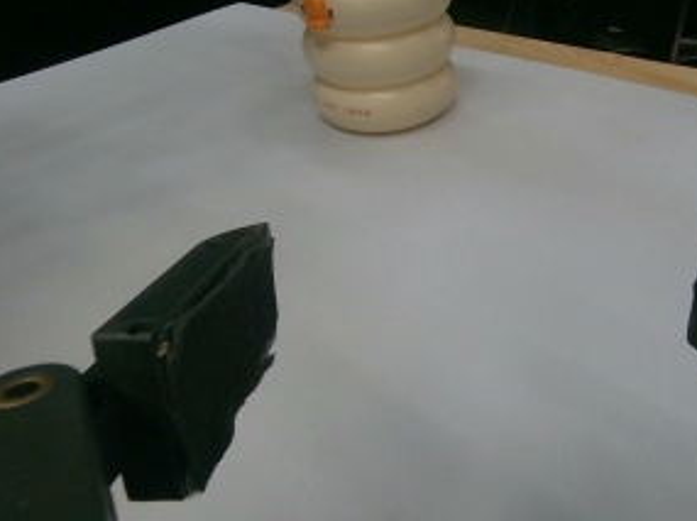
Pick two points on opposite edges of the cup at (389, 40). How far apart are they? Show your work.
True span ~ 9.5 cm
Edges: (305, 43), (454, 39)
Span in the image = sqrt((454 - 305)**2 + (43 - 39)**2) = 149 px
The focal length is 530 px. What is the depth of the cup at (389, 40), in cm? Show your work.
Distance from the camera = focal length * true span / span in the image = 530 * 9.5 / 149 = 33.8 cm
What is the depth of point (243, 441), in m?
0.190
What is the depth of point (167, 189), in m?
0.325
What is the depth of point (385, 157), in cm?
33.6
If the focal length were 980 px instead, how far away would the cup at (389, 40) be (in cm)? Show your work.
Distance from the camera = focal length * true span / span in the image = 980 * 9.5 / 149 = 62.5 cm
